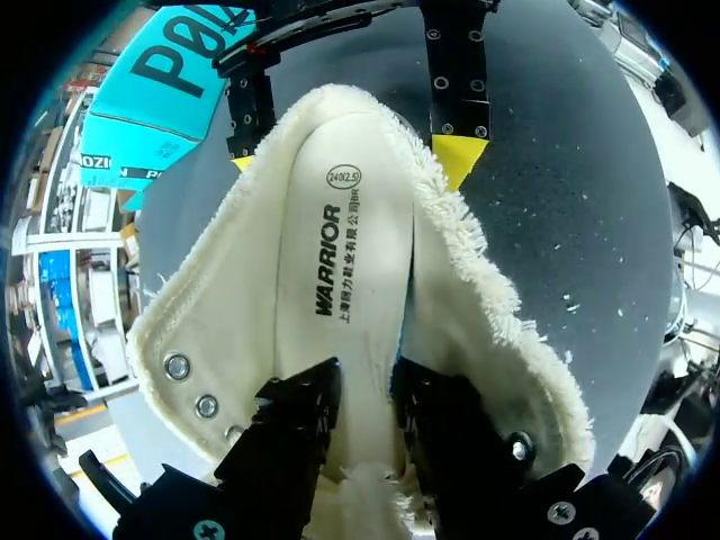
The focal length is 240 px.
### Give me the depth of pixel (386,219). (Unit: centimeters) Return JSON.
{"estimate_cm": 9.7}

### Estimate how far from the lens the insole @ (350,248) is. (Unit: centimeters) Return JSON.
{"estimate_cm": 10.4}

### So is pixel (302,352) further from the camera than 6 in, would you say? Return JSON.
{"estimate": false}

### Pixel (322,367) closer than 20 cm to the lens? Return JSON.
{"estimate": true}

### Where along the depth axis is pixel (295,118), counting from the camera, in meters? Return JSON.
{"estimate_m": 0.085}

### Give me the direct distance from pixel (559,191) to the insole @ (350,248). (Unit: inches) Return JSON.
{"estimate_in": 4.4}

